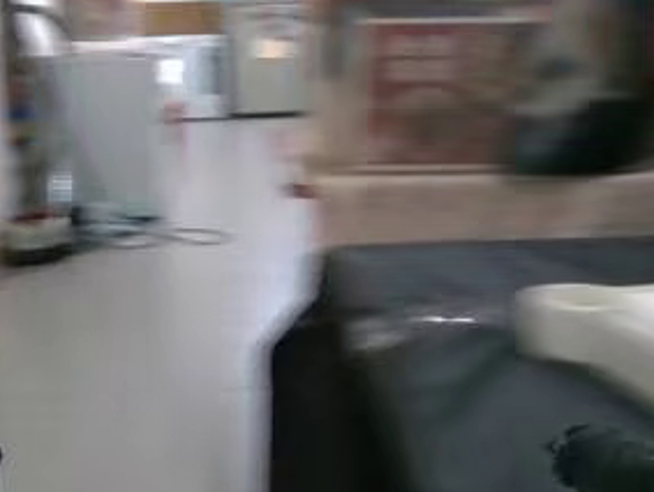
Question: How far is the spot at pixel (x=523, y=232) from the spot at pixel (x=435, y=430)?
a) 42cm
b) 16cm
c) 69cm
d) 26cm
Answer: c

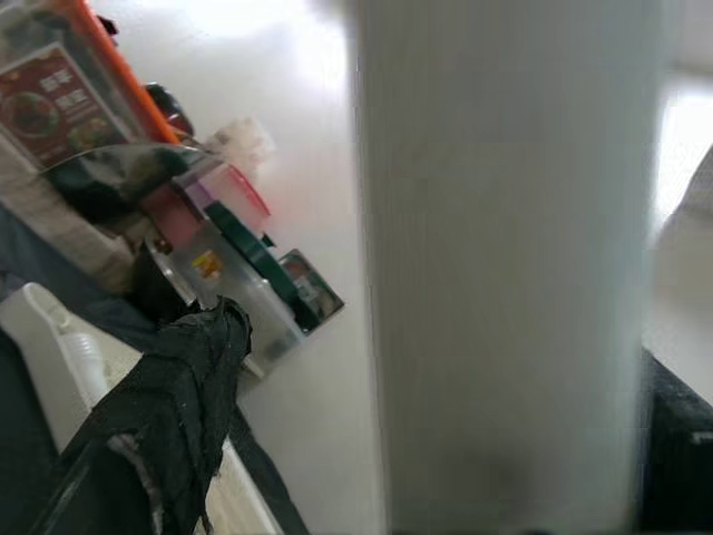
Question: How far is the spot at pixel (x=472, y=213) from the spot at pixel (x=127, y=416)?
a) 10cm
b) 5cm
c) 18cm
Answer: b

